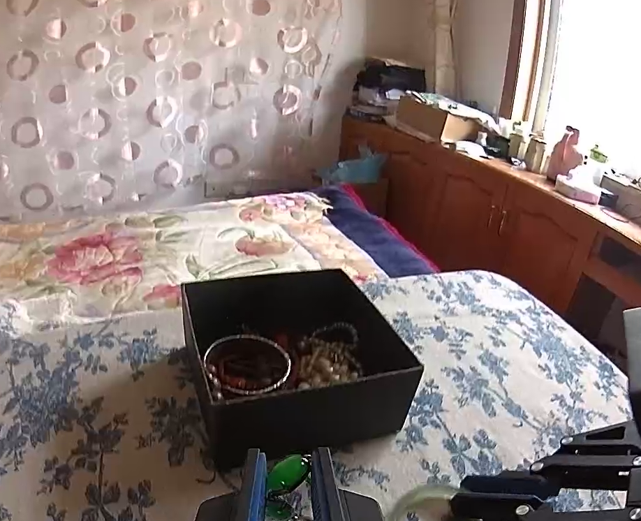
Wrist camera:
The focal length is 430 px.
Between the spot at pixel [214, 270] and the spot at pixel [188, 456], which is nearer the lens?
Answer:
spot at pixel [188, 456]
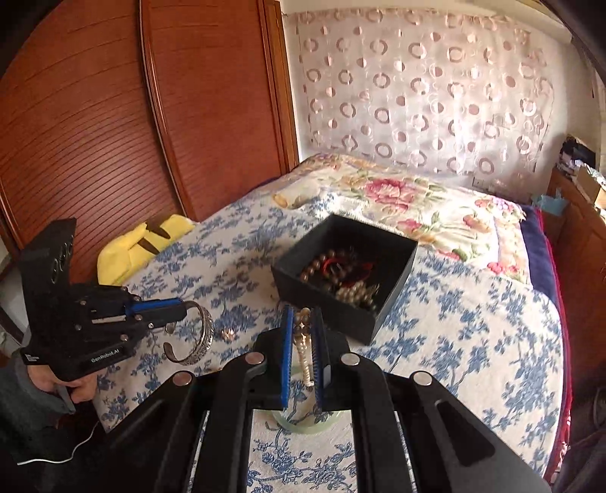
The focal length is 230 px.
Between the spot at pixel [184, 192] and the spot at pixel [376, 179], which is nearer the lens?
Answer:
spot at pixel [184, 192]
